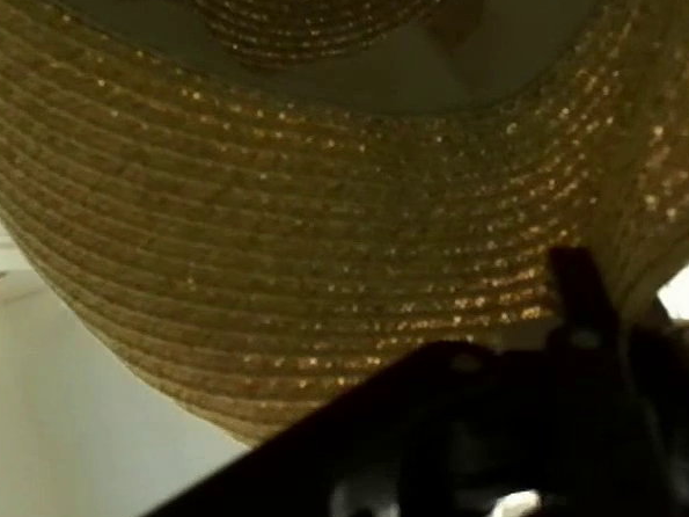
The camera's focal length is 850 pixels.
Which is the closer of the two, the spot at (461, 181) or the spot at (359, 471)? The spot at (359, 471).
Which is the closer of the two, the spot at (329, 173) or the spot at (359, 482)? The spot at (359, 482).
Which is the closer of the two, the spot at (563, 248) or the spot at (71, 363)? The spot at (563, 248).
